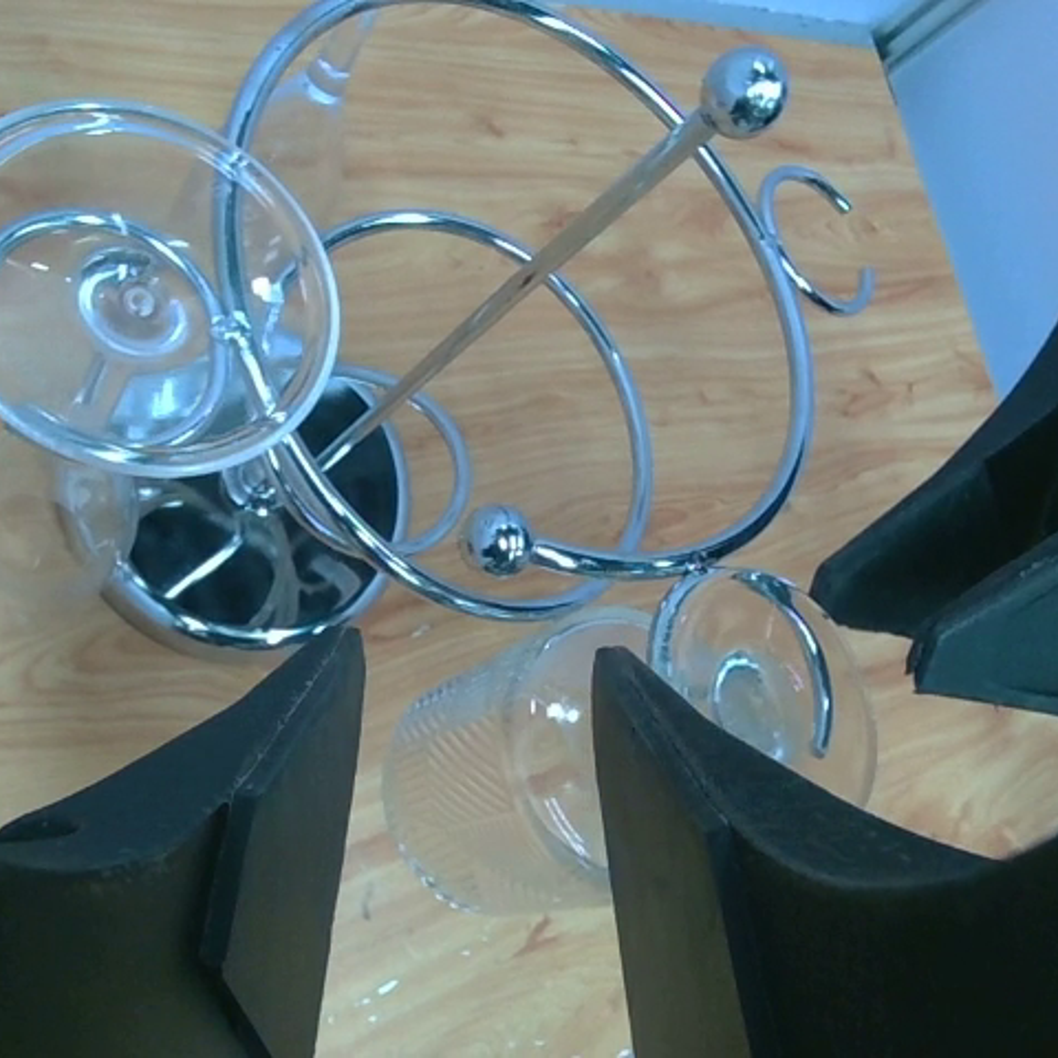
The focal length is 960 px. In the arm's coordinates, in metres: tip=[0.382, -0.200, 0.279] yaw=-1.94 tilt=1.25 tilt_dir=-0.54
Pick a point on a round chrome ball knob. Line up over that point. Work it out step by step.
Round chrome ball knob: pixel (743, 87)
Where the gripper would land: (161, 776)
Gap right in the picture ≈ 0.022 m
Gap up in the picture ≈ 0.086 m
Picture right, in the arm's axes = (cos(yaw), sin(yaw)) = (cos(-1.94), sin(-1.94)) = (-0.361, -0.933)
Picture up, in the arm's axes = (-sin(yaw), cos(yaw)) = (0.933, -0.361)
Move = gap right · picture right + gap up · picture up = 0.022 · (-0.361, -0.933) + 0.086 · (0.933, -0.361) = (0.072, -0.052) m
New position = tip + move = (0.382, -0.200) + (0.072, -0.052) = (0.454, -0.252) m
Distance to move = √(0.072² + (-0.052)²) = 0.089 m
Lined up before the move (within 0.02 m)? 0.089 ≥ 0.02, so no
